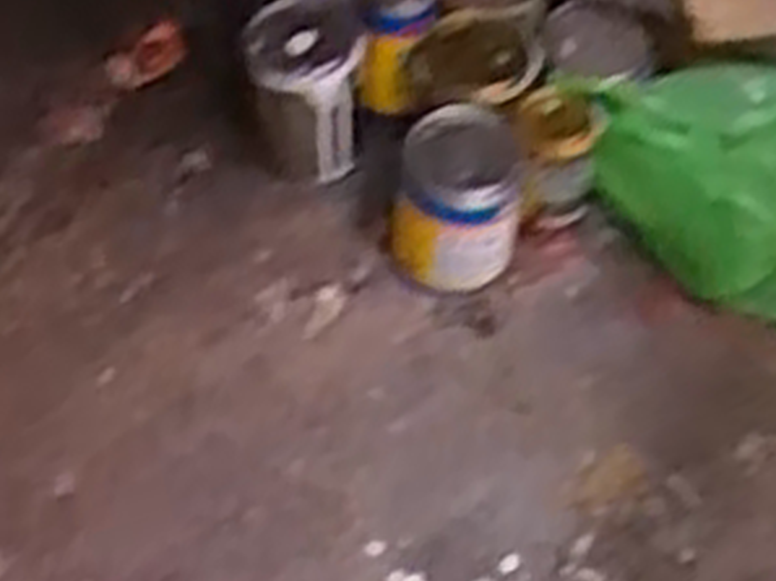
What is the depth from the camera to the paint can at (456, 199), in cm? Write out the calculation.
Opposite edges: (456, 103), (456, 295)
True size across the line of sight ≈ 16.8 cm
Apparent size = 295 - 103 = 192 px
Focal length ≈ 1740 px
Distance from the camera = focal length · true size / apparent size = 1740 · 16.8 / 192 = 152.2 cm
